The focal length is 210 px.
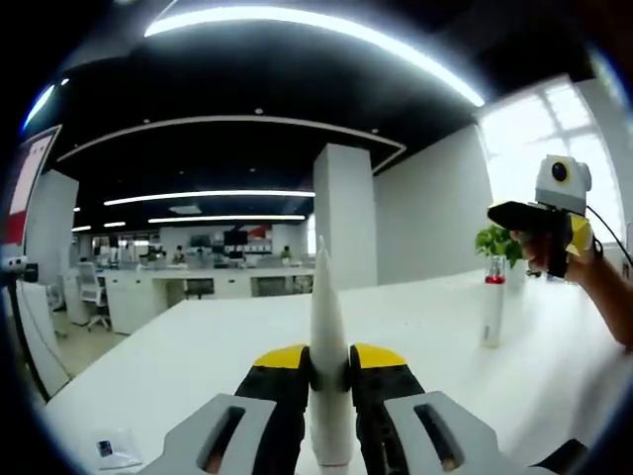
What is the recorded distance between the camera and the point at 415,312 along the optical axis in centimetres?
57.6

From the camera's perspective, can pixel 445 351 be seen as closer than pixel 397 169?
Yes

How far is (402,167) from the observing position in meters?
3.382

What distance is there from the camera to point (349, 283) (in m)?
2.810

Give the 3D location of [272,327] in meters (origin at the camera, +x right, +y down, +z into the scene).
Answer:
(-0.141, 0.201, 0.509)

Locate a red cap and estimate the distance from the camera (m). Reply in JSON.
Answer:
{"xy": [496, 280], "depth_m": 0.271}

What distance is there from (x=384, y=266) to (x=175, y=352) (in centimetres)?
390.3

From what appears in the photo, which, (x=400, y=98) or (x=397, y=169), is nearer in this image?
(x=400, y=98)

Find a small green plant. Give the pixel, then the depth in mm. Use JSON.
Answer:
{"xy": [497, 241], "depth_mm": 698}

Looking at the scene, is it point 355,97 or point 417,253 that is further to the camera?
point 417,253

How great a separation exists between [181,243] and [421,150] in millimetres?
6152

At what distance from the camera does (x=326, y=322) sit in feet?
0.310

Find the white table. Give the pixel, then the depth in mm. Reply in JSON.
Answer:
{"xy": [198, 366], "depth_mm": 265}

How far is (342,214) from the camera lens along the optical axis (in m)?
2.826

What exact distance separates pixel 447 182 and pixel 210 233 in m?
5.632

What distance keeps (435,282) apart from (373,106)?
228.4 centimetres

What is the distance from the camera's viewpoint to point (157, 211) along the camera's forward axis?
14.932 ft

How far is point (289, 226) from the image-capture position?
17.700 ft

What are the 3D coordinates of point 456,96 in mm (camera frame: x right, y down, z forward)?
(1633, -1929, 1716)

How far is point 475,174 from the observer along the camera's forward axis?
2.043 metres

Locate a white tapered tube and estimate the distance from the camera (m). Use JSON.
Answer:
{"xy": [327, 328], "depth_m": 0.094}

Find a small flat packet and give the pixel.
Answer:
[112, 446]
